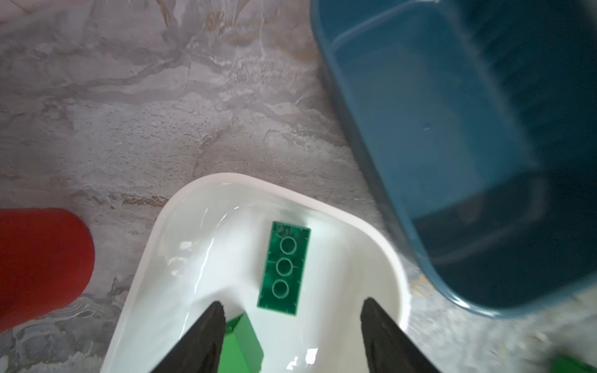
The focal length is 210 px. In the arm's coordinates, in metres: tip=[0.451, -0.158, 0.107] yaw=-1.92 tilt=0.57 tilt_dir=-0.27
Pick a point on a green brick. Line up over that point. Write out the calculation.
Green brick: at (289, 240)
Going straight down, the gripper lands at: (294, 270)
Gap right in the picture ≈ -0.004 m
Gap up in the picture ≈ 0.022 m
Picture right, in the arm's axes = (cos(yaw), sin(yaw)) = (cos(-1.92), sin(-1.92)) = (-0.342, -0.940)
Picture up, in the arm's axes = (-sin(yaw), cos(yaw)) = (0.940, -0.342)
Move = gap right × picture right + gap up × picture up = -0.004 × (-0.342, -0.940) + 0.022 × (0.940, -0.342) = (0.022, -0.004) m
Target = tip + move = (0.451, -0.158) + (0.022, -0.004) = (0.473, -0.162) m
Length of the move = √(0.022² + (-0.004)²) = 0.022 m
Lined up to begin with (within 0.02 m)? 0.022 ≥ 0.02, so no
